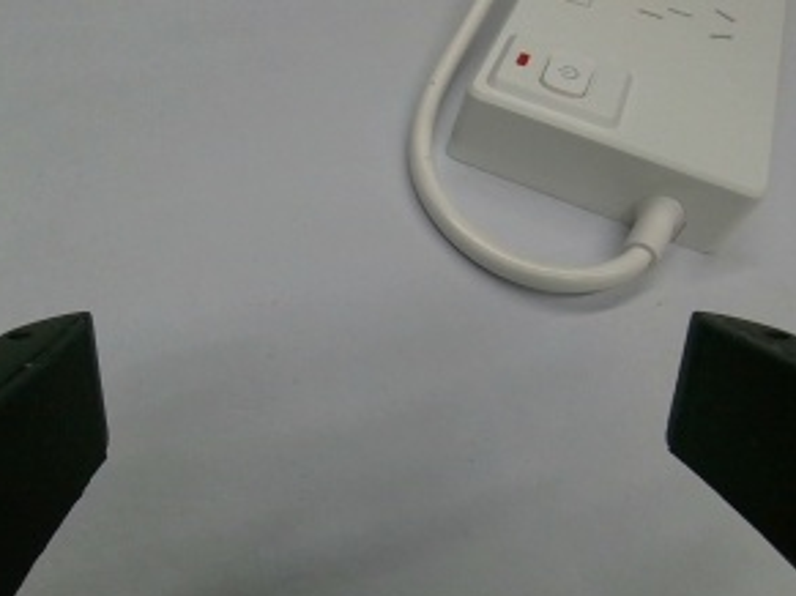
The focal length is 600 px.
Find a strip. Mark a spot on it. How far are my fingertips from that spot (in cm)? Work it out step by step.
Where the fingertips would meet: pixel (400, 339), depth ≈ 11.2 cm
Strip: pixel (644, 110), depth ≈ 17.1 cm
Forward = object depth − fingertip depth = 17.1 − 11.2 = 5.9 cm
Right of the fingertips ≈ 7.6 cm
Down from the fingertips ≈ -6.5 cm
Total distance = √(forward² + right² + down²) = √(5.9² + 7.6² + (-6.5)²) = 11.6 cm
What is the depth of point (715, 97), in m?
0.177
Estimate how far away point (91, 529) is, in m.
0.126
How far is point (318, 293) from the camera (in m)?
0.159
